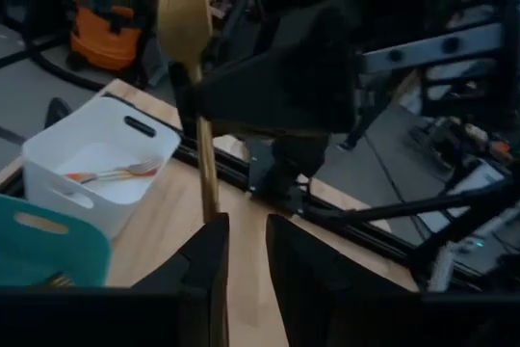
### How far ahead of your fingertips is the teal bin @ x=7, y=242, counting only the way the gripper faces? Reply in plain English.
The along-axis distance from the fingertips to the teal bin @ x=7, y=242 works out to 17.3 centimeters.

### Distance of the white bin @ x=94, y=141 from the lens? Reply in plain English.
The distance from the camera to the white bin @ x=94, y=141 is 49.6 centimeters.

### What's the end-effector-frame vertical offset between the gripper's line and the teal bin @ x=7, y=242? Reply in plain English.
Relative to where the jaws point in the wrist view, the teal bin @ x=7, y=242 is 11.4 centimeters down.

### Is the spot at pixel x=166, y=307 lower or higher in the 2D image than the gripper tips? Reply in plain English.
In the 2D image, the spot at pixel x=166, y=307 appears lower than the gripper tips.

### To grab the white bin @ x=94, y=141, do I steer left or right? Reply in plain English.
To grasp the white bin @ x=94, y=141, the jaws have to slide left.

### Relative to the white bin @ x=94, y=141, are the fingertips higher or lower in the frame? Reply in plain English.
In the frame, the fingertips appear lower than the white bin @ x=94, y=141.

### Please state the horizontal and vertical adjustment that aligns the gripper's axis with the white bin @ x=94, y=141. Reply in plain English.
The in-plane displacement from the gripper axis to the white bin @ x=94, y=141 amounts to 21.8 centimeters to the left and 6.1 centimeters down.

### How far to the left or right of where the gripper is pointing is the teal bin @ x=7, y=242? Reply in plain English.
With respect to the gripper tips, the lateral displacement of the teal bin @ x=7, y=242 is 23.0 centimeters to the left.

